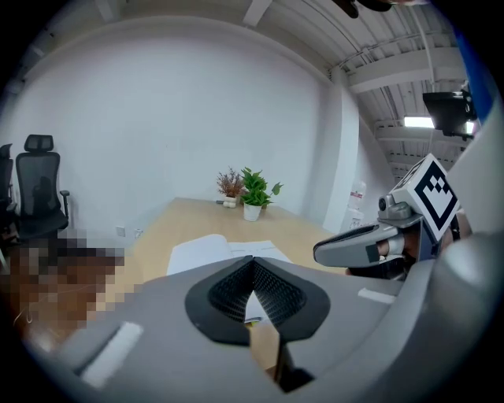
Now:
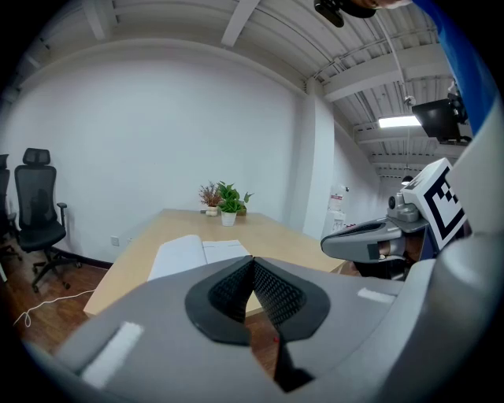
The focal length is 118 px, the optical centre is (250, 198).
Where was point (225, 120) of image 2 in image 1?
[247, 103]
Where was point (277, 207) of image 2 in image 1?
[297, 202]
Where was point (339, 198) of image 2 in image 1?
[358, 196]
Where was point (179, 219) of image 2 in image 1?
[195, 211]
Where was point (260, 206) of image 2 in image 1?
[280, 199]
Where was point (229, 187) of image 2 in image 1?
[256, 176]
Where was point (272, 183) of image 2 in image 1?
[294, 175]
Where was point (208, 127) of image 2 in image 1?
[228, 108]
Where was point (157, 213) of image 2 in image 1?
[168, 202]
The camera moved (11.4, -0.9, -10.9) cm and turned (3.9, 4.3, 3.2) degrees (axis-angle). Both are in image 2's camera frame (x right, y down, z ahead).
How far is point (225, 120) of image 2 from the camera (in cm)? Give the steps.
In image 1: (247, 103)
Lens distortion: too large to triangulate
Depth by eye ≈ 108.5 cm
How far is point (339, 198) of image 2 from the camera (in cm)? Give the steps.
In image 1: (358, 196)
Lens distortion: too large to triangulate
Depth by eye ≈ 176.7 cm
